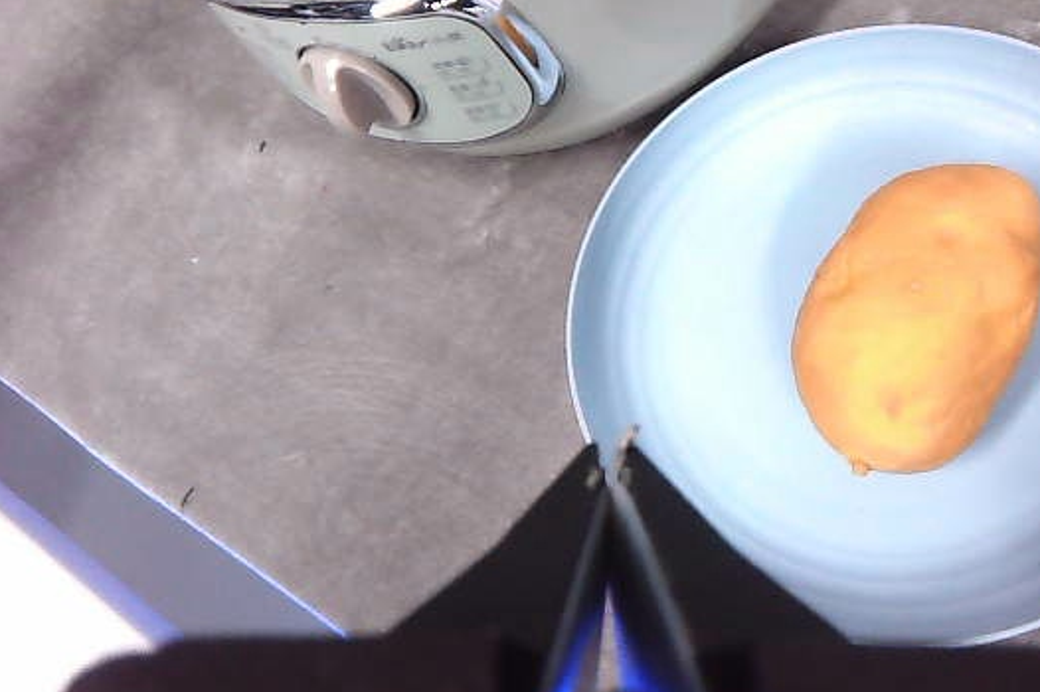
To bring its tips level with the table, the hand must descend 17.2 centimeters.
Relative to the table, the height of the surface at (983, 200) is 5.6 centimeters.
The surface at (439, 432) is 0.0 centimeters above the table.
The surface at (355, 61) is 10.1 centimeters above the table.
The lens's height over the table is 30.0 centimeters.
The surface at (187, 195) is 0.0 centimeters above the table.
